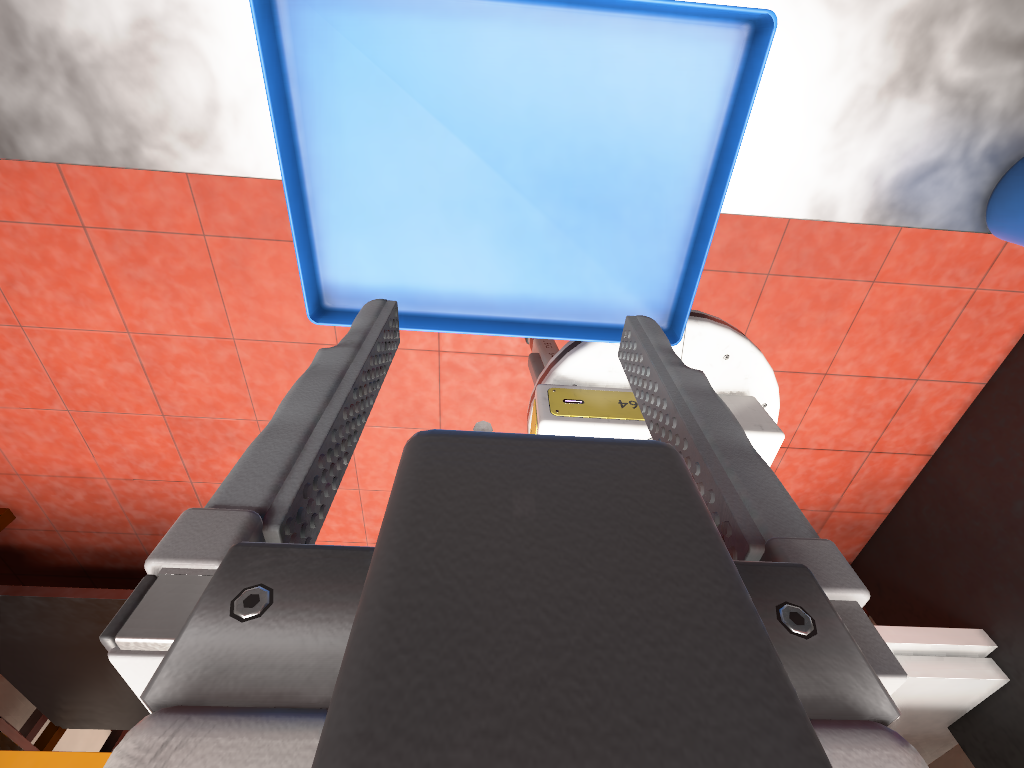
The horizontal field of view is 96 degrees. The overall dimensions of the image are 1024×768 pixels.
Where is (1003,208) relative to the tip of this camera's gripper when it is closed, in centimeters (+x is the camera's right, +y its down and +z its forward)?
(42.6, -13.2, 22.9)

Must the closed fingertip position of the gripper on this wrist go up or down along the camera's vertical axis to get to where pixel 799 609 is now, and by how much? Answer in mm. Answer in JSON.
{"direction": "down", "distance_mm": 49}

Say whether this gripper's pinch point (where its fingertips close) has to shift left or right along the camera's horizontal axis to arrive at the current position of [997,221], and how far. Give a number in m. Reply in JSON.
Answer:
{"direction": "right", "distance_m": 0.430}

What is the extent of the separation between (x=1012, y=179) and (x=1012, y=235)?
4.7 centimetres

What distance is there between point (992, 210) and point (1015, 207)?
2.1cm

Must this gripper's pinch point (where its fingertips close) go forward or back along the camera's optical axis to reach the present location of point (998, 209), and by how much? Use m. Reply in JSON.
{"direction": "forward", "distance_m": 0.234}

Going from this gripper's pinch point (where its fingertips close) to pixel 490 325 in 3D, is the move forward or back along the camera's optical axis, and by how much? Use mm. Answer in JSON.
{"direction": "forward", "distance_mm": 288}

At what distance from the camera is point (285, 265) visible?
53.28 inches

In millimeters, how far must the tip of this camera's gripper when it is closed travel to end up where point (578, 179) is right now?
285

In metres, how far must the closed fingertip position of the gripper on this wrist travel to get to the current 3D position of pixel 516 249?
0.283

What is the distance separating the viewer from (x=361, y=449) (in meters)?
1.739

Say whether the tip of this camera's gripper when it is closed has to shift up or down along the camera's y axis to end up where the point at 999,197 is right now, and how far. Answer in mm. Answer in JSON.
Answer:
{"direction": "up", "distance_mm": 142}

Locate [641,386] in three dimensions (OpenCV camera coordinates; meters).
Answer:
(0.041, 0.001, 0.144)

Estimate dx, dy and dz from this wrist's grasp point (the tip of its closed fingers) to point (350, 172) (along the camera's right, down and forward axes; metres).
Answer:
(-0.138, -0.161, 0.226)

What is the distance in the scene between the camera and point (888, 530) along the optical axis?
195.2 cm

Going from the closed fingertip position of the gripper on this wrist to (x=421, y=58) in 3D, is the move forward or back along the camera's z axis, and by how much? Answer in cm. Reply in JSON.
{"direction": "forward", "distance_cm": 18.3}

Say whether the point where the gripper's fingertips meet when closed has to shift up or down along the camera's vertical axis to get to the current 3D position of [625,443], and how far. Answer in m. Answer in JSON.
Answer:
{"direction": "down", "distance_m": 0.027}

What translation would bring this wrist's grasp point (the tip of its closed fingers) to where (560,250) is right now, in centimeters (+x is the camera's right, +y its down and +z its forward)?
(4.6, -10.5, 26.4)

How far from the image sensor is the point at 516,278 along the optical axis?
17.53 inches

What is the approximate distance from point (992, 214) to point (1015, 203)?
0.072 ft
